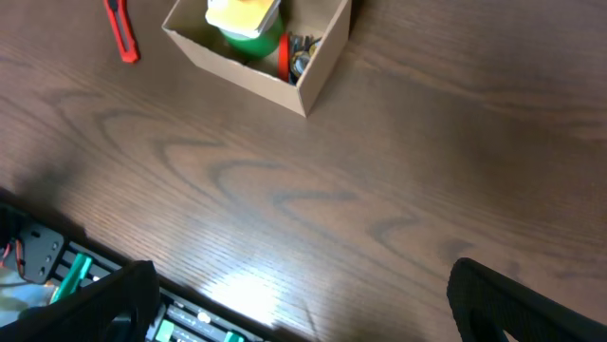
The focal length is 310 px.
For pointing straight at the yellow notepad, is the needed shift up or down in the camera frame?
up
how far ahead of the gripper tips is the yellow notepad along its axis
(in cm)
32.7
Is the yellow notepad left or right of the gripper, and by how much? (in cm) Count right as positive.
-7.6
